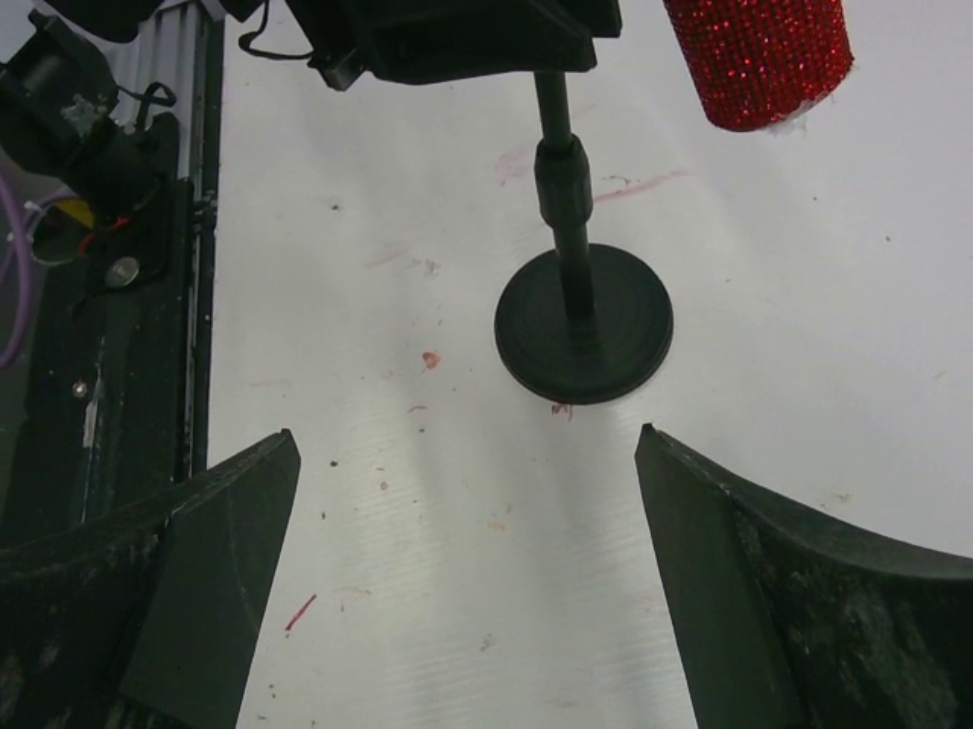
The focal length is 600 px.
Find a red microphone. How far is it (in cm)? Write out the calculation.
Location: (765, 59)
Opposite edges: (687, 65), (850, 65)
Apparent size = 850 - 687 = 163 px
True size ≈ 4.2 cm
Distance = focal length × true size / apparent size = 600 × 4.2 / 163 = 15.5 cm
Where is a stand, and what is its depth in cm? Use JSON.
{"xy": [583, 325], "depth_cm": 36.1}
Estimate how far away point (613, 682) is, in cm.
28.7
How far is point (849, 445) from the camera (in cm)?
31.4
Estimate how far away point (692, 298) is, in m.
0.372
